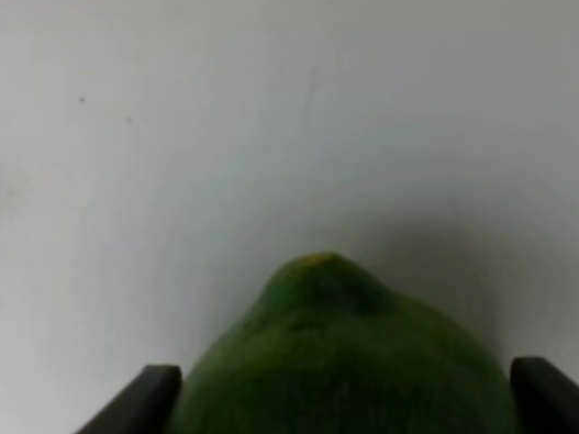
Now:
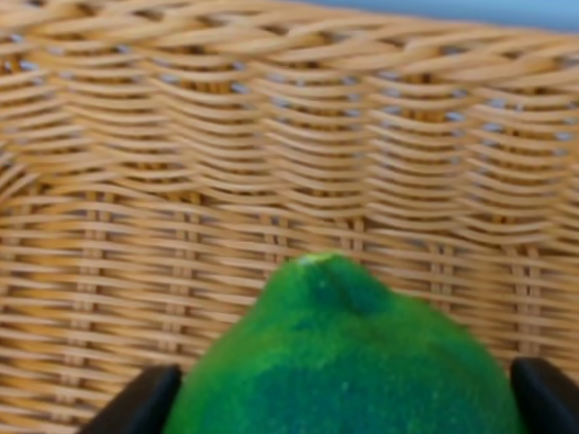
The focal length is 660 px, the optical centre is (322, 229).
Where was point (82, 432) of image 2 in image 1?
on the gripper
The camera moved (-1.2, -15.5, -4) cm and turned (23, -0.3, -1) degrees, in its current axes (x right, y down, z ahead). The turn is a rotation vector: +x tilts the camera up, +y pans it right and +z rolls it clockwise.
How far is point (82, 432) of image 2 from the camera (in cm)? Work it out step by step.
In image 1: it moves with the camera, so can't triangulate
Depth ≈ 10.7 cm
